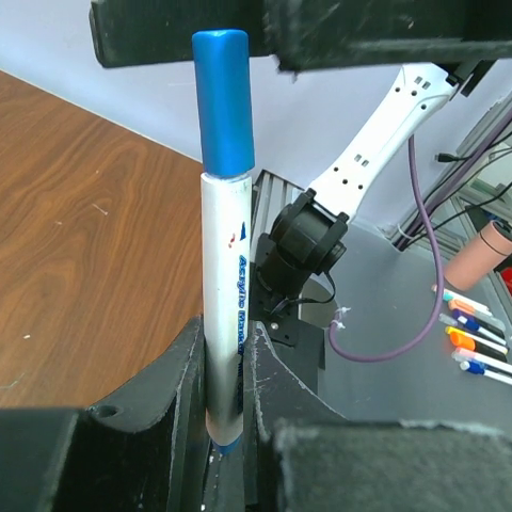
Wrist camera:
Q: Longest visible extent of the blue cap at 220,50?
A: 1.2 in
Q: Is the blue cap at 220,50's width under 0.93 in?
A: Yep
Q: What's the distance from my viewpoint to the blue cap at 220,50?
A: 3.4 in
